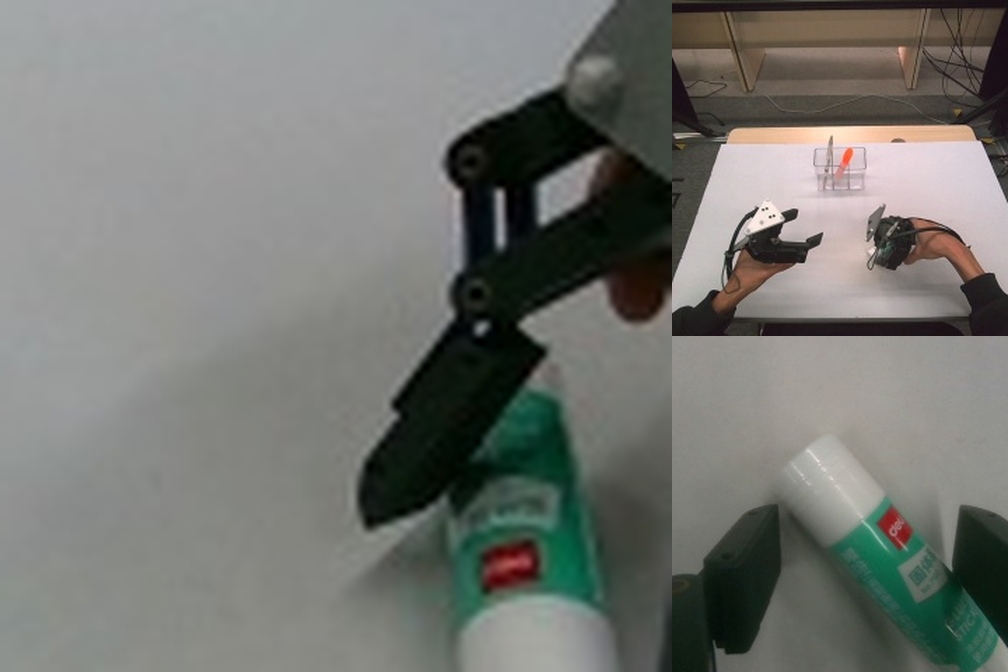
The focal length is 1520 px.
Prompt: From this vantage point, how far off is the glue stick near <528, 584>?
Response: 27.1cm or so.

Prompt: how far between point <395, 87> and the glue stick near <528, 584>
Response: Straight line: 22.6cm.

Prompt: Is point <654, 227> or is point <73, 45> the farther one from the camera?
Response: I'd go with point <73, 45>.

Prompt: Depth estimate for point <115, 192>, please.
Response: About 38.8cm from the camera.

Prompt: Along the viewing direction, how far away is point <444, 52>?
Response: Depth: 49.1cm.

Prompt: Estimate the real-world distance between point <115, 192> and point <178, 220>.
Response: I'd say 1.8cm.

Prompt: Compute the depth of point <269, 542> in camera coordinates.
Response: Maybe 30.0cm.

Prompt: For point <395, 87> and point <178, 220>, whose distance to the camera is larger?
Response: Point <395, 87>, it's more distant.

